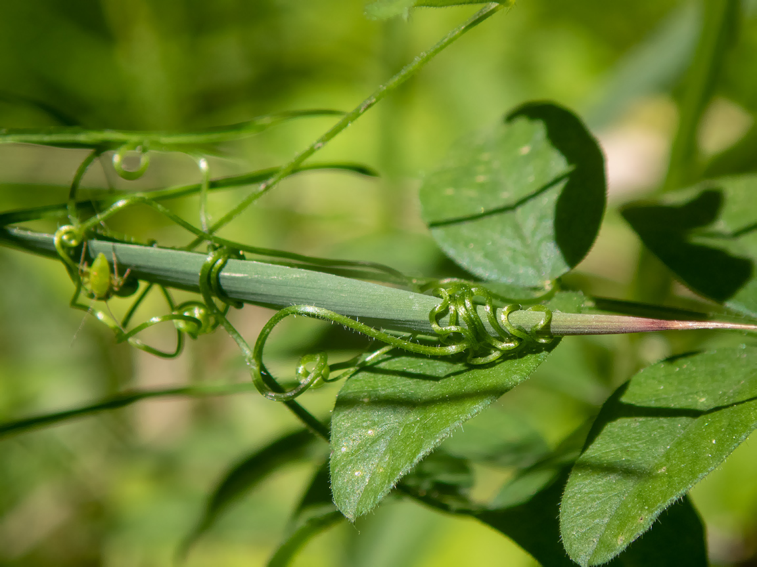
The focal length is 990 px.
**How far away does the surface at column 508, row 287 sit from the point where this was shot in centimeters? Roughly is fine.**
8

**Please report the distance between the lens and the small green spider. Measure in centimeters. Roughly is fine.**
8

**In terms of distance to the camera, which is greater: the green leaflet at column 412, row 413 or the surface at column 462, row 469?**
surface at column 462, row 469

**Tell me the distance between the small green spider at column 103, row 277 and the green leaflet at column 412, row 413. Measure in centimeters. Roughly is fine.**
3

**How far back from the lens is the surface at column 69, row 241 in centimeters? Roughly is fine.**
8

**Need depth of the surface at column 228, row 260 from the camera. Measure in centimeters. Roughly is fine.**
7

